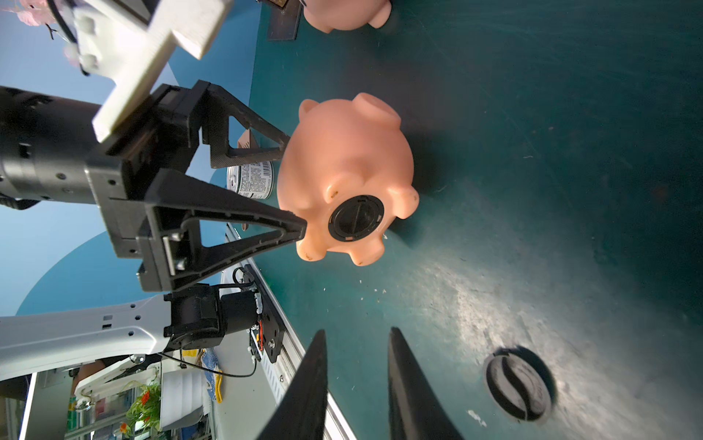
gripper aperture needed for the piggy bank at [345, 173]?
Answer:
Something like 100 mm.
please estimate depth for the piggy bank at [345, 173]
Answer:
156 mm.
